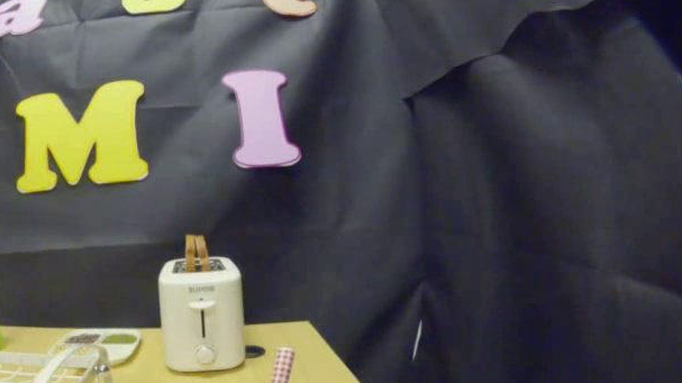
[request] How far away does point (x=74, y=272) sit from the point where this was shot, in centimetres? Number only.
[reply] 65.3
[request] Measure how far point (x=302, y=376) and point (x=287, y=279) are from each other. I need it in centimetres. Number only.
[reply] 40.9
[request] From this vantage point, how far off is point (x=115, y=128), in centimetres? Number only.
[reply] 75.4
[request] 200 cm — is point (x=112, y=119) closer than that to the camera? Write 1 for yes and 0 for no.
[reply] 1
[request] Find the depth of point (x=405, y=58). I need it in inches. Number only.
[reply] 38.7
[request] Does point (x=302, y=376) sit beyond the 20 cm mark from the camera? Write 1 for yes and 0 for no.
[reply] 1
